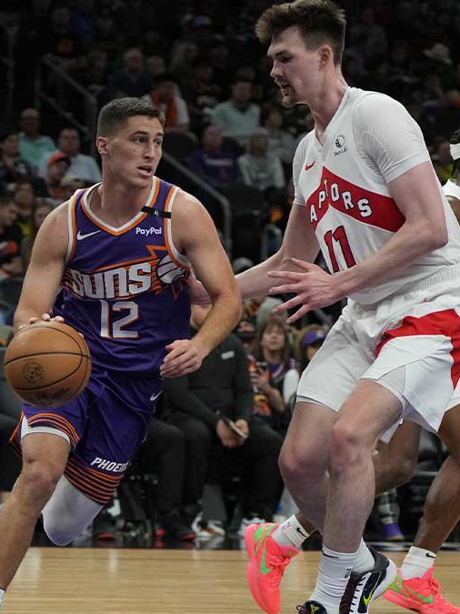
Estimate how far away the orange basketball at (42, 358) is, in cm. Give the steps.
Edges: (3, 363), (91, 363)
Actual span: about 28.4 cm
Span in the image = 91 - 3 = 88 px
Focal length: about 1440 px
Depth = focal length * actual span / span in the image = 1440 * 28.4 / 88 = 464.7 cm
